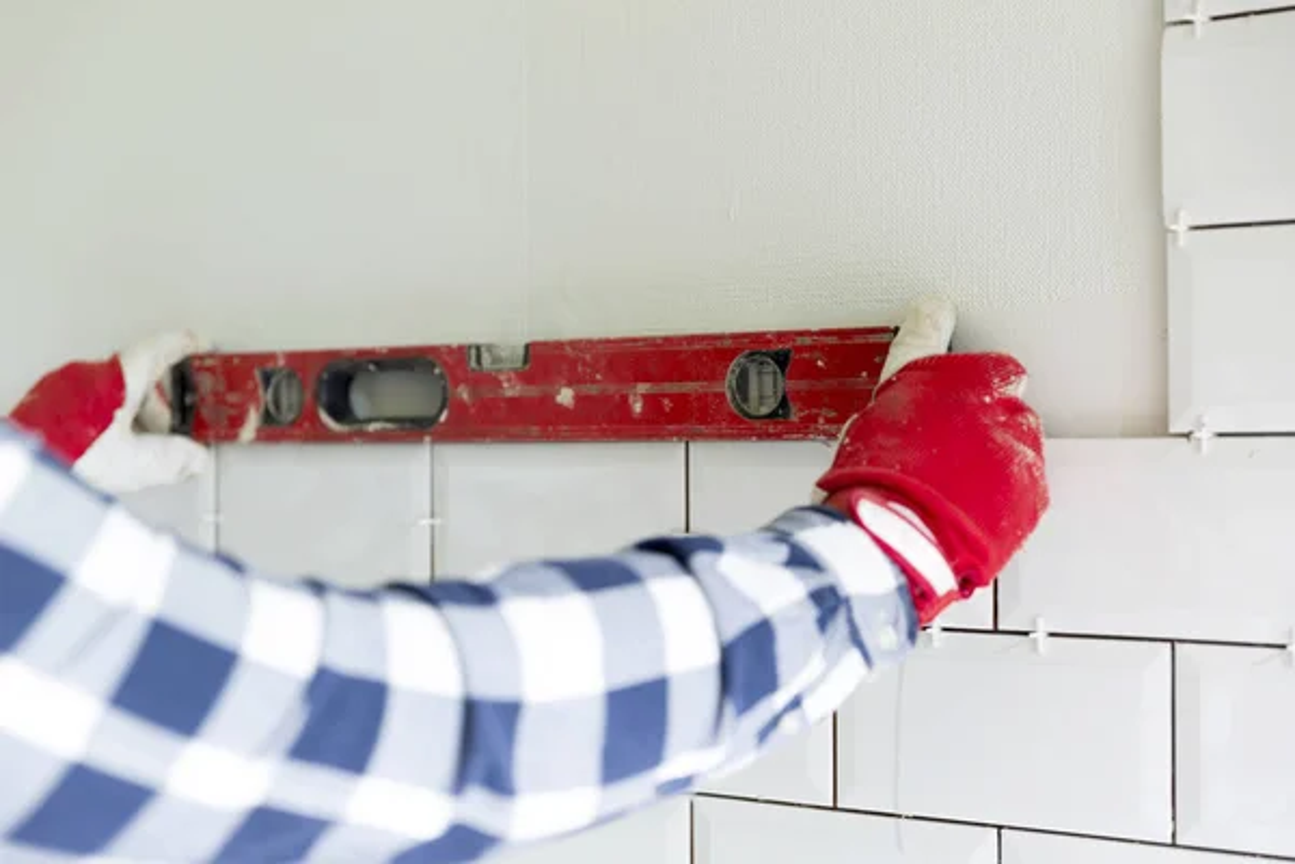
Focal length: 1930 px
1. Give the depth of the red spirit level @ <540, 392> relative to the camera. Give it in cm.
121.8 centimeters
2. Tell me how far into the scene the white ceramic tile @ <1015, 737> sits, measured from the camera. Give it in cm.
110.2 centimeters
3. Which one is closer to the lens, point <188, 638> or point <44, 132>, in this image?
point <188, 638>
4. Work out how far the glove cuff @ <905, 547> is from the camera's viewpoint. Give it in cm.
95.1 centimeters
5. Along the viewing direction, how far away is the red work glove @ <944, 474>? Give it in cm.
99.8 centimeters
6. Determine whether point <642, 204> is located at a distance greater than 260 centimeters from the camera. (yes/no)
no
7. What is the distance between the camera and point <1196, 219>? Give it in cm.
105.7 centimeters
